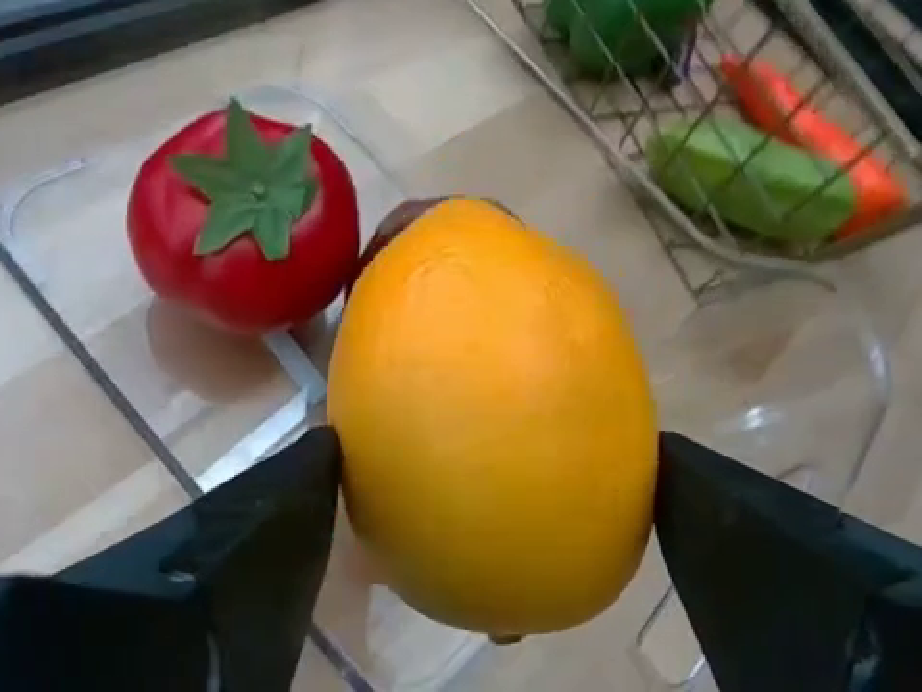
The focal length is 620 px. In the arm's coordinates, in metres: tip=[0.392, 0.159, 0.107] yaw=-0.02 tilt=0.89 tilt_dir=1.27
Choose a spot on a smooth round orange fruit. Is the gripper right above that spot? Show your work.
Smooth round orange fruit: at (490, 416)
Going straight down, the gripper lands at: (497, 460)
Error right in the picture ≈ -0.011 m
Error up in the picture ≈ -0.001 m
Picture right, in the arm's axes = (cos(yaw), sin(yaw)) = (cos(-0.02), sin(-0.02)) = (1.000, -0.020)
Picture up, in the arm's axes = (-sin(yaw), cos(yaw)) = (0.020, 1.000)
Move = error right · picture right + error up · picture up = -0.011 · (1.000, -0.020) + (-0.001) · (0.020, 1.000) = (-0.011, -0.001) m
Target = tip + move = (0.392, 0.159) + (-0.011, -0.001) = (0.381, 0.158) m
Distance to move = √((-0.011)² + (-0.001)²) = 0.011 m
Lined up (within 0.02 m)? 0.011 < 0.02, so yes
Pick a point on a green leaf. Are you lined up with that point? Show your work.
Green leaf: at (244, 212)
Going straight down, the gripper lands at: (497, 460)
Error right in the picture ≈ -0.053 m
Error up in the picture ≈ 0.080 m
Picture right, in the arm's axes = (cos(yaw), sin(yaw)) = (cos(-0.02), sin(-0.02)) = (1.000, -0.020)
Picture up, in the arm's axes = (-sin(yaw), cos(yaw)) = (0.020, 1.000)
Move = error right · picture right + error up · picture up = -0.053 · (1.000, -0.020) + 0.080 · (0.020, 1.000) = (-0.051, 0.081) m
Target = tip + move = (0.392, 0.159) + (-0.051, 0.081) = (0.341, 0.240) m
Distance to move = √((-0.051)² + 0.081²) = 0.096 m
Lined up (within 0.02 m)? 0.096 ≥ 0.02, so no
